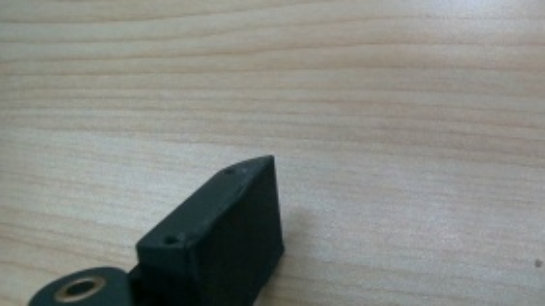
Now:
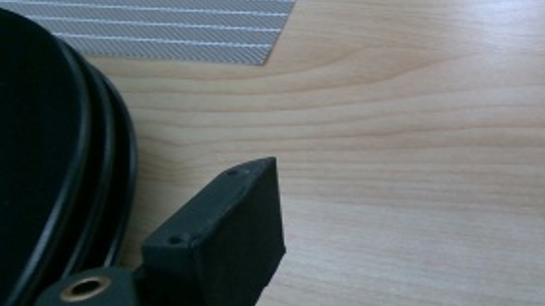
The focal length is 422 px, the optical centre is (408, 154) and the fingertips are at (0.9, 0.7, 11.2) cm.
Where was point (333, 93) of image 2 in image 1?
[186, 1]
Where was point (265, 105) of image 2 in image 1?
[92, 15]
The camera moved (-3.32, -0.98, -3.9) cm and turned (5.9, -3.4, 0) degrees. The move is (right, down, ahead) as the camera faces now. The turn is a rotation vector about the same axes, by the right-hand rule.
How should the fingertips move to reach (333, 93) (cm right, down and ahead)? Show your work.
In image 1: (186, 1)
Lens distortion: small
With the camera's turn undone = (186, 1) rotated by (-5.9, 3.4, 0) degrees = (223, 52)
Parallax in x = 223 - 333 = -110 px
Pixels from centre = 223 - 408 = -185 px
Depth = (focal length · move right - pixels from centre · move ahead) / parallax = (422 · (-3.32) - (-185) · (-3.9)) / (-110) = (-1401.04 - 721.5) / (-110) = -2122.54 / (-110) = 19.3 cm
Right of the camera = (x - centre x) · depth / focal length = (333 - 408) · 19.3 / 422 = -3.4 cm
Down from the camera = (y - centre y) · depth / focal length = (93 - 154) · 19.3 / 422 = -2.8 cm
Offset = (right, down, depth) - fingertips = (-3.4, -2.8, 19.3) - (0.9, 0.7, 11.2) = (-4.3, -3.5, 8.1) cm
Between the fingers? no
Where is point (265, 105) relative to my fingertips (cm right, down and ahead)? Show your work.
In image 1: (92, 15)
Lens distortion: small
With the camera's turn undone = (92, 15) rotated by (-5.9, 3.4, 0) degrees = (137, 66)
Parallax in x = 137 - 265 = -128 px
Pixels from centre = 137 - 408 = -271 px
Depth = (focal length · move right - pixels from centre · move ahead) / parallax = (422 · (-3.32) - (-271) · (-3.9)) / (-128) = (-1401.04 - 1056.9) / (-128) = -2457.94 / (-128) = 19.2 cm
Right of the camera = (x - centre x) · depth / focal length = (265 - 408) · 19.2 / 422 = -6.5 cm
Down from the camera = (y - centre y) · depth / focal length = (105 - 154) · 19.2 / 422 = -2.2 cm
Offset = (right, down, depth) - fingertips = (-6.5, -2.2, 19.2) - (0.9, 0.7, 11.2) = (-7.4, -2.9, 8.0) cm
Between the fingers? no
